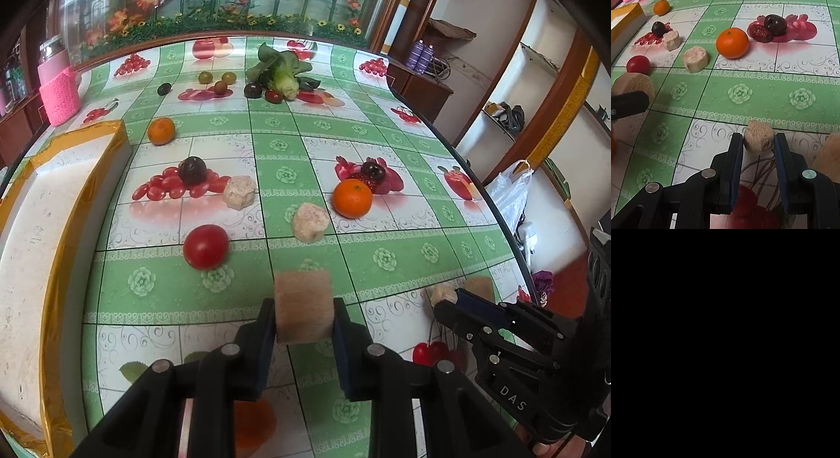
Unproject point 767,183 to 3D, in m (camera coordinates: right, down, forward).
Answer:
(0.029, 0.051, 0.128)

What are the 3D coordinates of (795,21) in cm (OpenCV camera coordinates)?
(8.8, -11.9, 20.4)

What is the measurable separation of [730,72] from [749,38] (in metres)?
0.056

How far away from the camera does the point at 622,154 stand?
176mm

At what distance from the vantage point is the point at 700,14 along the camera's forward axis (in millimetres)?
270

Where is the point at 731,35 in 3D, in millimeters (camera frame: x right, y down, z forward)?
(5, -80, 178)

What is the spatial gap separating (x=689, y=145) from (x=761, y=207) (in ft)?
0.260

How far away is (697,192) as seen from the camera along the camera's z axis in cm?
7.3

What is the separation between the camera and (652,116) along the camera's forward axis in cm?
18.9

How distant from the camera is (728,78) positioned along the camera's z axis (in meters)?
0.186

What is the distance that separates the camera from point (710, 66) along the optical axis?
0.203 metres

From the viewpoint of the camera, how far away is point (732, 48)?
18.0cm

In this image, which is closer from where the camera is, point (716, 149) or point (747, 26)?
point (716, 149)

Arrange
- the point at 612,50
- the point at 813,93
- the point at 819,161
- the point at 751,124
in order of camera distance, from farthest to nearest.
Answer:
the point at 612,50 → the point at 813,93 → the point at 751,124 → the point at 819,161

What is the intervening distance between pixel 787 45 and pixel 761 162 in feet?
0.431

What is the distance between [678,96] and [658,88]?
0.035 meters

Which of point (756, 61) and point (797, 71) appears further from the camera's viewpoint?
point (756, 61)

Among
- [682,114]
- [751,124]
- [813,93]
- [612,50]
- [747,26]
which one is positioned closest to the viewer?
[751,124]

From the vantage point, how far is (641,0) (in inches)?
16.57

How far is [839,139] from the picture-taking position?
10.1 centimetres

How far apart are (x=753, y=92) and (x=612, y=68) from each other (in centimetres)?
24.8

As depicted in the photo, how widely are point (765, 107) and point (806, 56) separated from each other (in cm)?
7.3

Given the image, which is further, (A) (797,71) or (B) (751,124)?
(A) (797,71)
